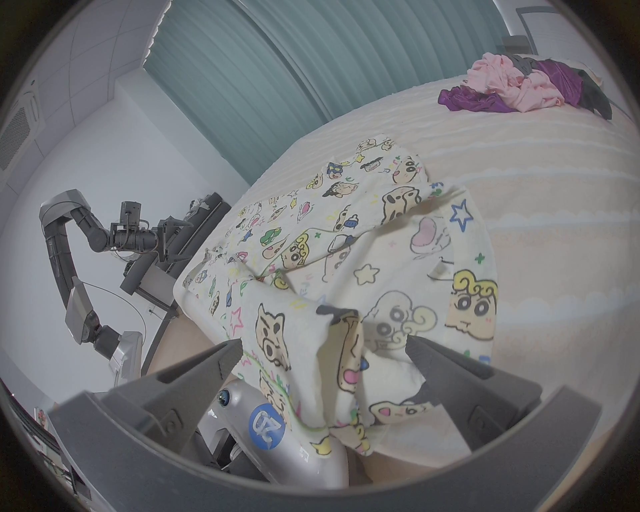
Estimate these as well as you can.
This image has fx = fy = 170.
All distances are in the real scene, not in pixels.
The distance separating the spot at (320, 228) and the spot at (365, 129) is roughly 443 mm.
Comparing how far the spot at (209, 179) and the spot at (365, 129) are from the camera, the farther is the spot at (209, 179).
The z-distance from the camera to the spot at (392, 235) is 159 mm.
Depth comparison of the spot at (201, 226) and the spot at (290, 99): the farther is the spot at (201, 226).
Between the spot at (429, 320) and the spot at (320, 228), the nearer to the camera turns out to be the spot at (429, 320).
